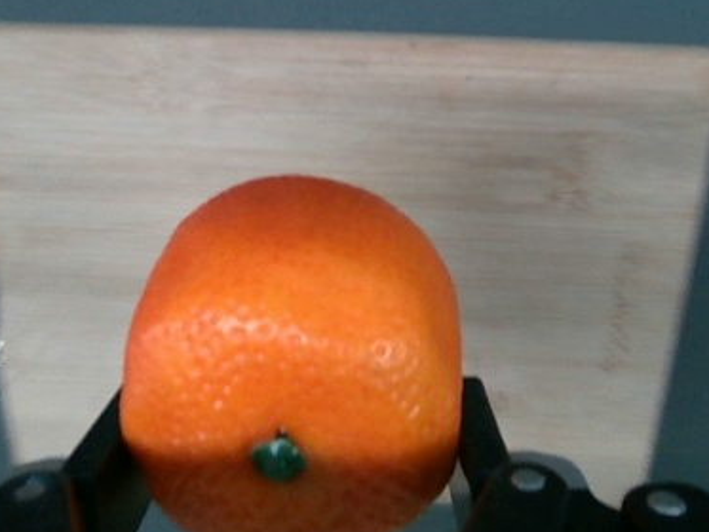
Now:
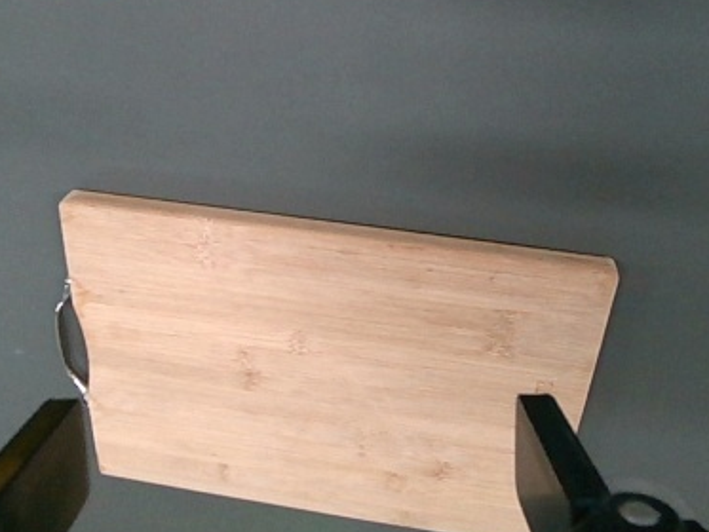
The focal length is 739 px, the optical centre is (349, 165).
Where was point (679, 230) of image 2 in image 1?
out of view
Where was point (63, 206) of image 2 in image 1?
out of view
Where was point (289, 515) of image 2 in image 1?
hidden
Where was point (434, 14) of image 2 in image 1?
out of view
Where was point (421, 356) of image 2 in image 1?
[460, 221]
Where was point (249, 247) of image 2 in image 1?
[215, 72]
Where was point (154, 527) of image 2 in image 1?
out of view
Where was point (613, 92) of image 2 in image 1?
out of view
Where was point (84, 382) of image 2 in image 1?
out of view
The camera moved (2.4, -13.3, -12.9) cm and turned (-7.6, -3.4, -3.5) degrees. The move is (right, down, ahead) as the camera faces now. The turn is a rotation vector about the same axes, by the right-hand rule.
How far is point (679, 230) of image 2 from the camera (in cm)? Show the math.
Same point in image 1: out of view, so can't triangulate
Estimated depth ≈ 40.7 cm
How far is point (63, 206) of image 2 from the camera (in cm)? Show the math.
Same point in image 1: out of view, so can't triangulate
Estimated depth ≈ 44.6 cm
